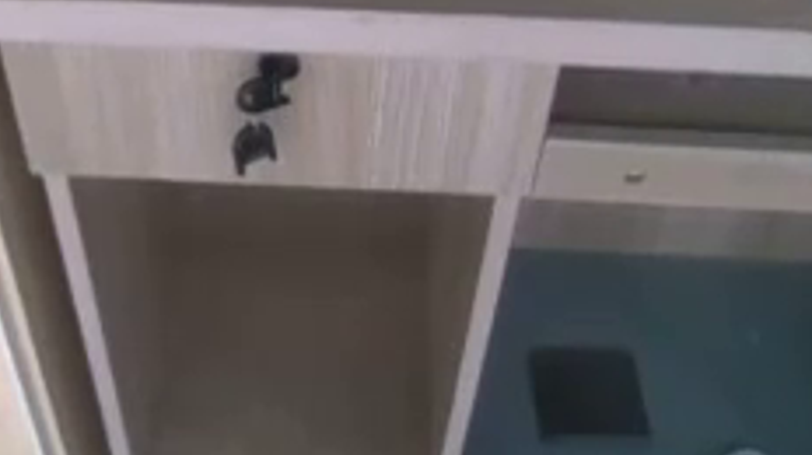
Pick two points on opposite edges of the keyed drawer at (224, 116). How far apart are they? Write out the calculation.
Real span ≈ 27.2 cm
Edges: (20, 108), (541, 130)
Apparent span = √((541 − 20)² + (130 − 108)²) = 521 px
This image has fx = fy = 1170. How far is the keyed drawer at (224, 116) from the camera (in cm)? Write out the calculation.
Depth = focal length × real span / apparent span = 1170 × 27.2 / 521 = 61.1 cm
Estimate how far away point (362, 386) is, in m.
1.008
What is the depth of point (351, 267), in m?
1.081
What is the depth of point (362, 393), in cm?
100.3
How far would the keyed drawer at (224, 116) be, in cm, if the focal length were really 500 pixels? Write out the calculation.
Depth = focal length × real span / apparent span = 500 × 27.2 / 521 = 26.1 cm
